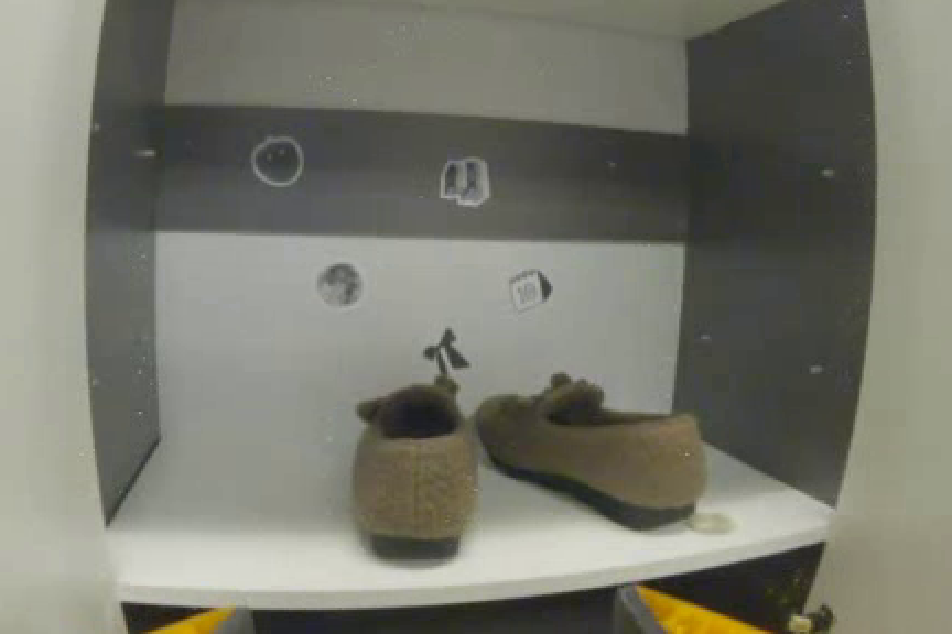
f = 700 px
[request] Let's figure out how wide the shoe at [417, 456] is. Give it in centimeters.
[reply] Maybe 7.5 centimeters.
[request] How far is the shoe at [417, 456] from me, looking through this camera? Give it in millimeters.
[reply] Around 401 millimeters.
